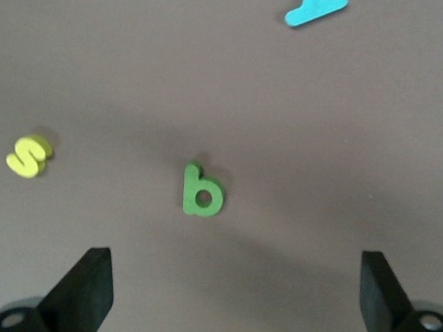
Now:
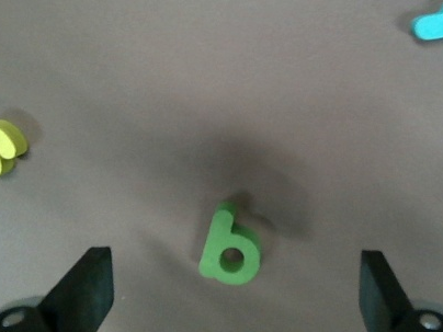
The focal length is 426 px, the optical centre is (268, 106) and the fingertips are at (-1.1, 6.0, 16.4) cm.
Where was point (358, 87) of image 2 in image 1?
[261, 65]
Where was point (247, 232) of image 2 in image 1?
[210, 177]
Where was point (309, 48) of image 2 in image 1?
[224, 47]
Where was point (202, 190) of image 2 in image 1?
[175, 155]
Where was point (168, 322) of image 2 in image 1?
[170, 254]
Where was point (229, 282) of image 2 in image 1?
[205, 214]
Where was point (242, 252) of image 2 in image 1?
[210, 192]
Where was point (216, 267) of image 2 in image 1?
[194, 206]
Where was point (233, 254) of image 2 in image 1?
[204, 194]
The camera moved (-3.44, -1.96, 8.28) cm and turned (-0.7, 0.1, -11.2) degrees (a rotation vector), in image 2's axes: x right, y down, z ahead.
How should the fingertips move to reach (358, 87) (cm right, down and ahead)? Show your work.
In image 1: (261, 65)
Lens distortion: small
With the camera's turn undone = (261, 65) rotated by (0.7, -0.1, 11.2) degrees = (269, 59)
Parallax in x = 269 - 358 = -89 px
Pixels from centre = 269 - 268 = 1 px
Depth = (focal length · move right - pixels from centre · move ahead) / parallax = (426 · (-3.44) - 1 · 8.28) / (-89) = (-1465.44 - 8.28) / (-89) = -1473.72 / (-89) = 16.6 cm
Right of the camera = (x - centre x) · depth / focal length = (358 - 268) · 16.6 / 426 = 3.5 cm
Down from the camera = (y - centre y) · depth / focal length = (87 - 106) · 16.6 / 426 = -0.7 cm
From the fingertips = (right, down, depth) - fingertips = (3.5, -0.7, 16.6) - (-1.1, 6.0, 16.4) = (4.6, -6.7, 0.2) cm
Between the fingers? no
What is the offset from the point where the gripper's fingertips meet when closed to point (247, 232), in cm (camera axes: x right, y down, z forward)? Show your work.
In image 1: (210, 177)
Lens distortion: small
With the camera's turn undone = (210, 177) rotated by (0.7, -0.1, 11.2) degrees = (197, 159)
Parallax in y = 159 - 232 = -73 px
Pixels from centre = 159 - 106 = 53 px
Depth = (focal length · move down - pixels from centre · move ahead) / parallax = (426 · (-1.96) - 53 · 8.28) / (-73) = (-834.96 - 438.84) / (-73) = -1273.8 / (-73) = 17.4 cm
Right of the camera = (x - centre x) · depth / focal length = (247 - 268) · 17.4 / 426 = -0.9 cm
Down from the camera = (y - centre y) · depth / focal length = (232 - 106) · 17.4 / 426 = 5.1 cm
From the fingertips = (right, down, depth) - fingertips = (-0.9, 5.1, 17.4) - (-1.1, 6.0, 16.4) = (0.2, -0.9, 1.0) cm
Between the fingers? maybe
